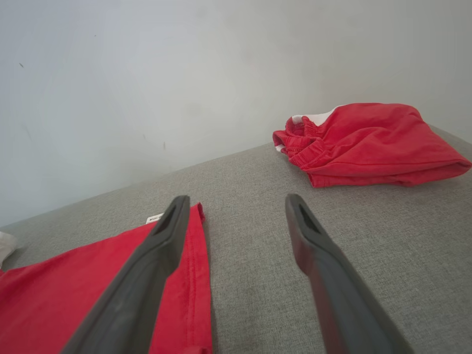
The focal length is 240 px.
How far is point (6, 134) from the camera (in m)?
0.48
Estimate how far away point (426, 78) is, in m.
0.50
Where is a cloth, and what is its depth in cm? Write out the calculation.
Location: (365, 144)
Opposite edges: (275, 146), (447, 143)
Size in the image = √((447 − 275)² + (146 − 143)²) = 172 px
Real size ≈ 18.2 cm
Distance = focal length × real size ÷ size in the image = 240 × 18.2 ÷ 172 = 25.4 cm
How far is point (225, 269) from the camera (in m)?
0.20
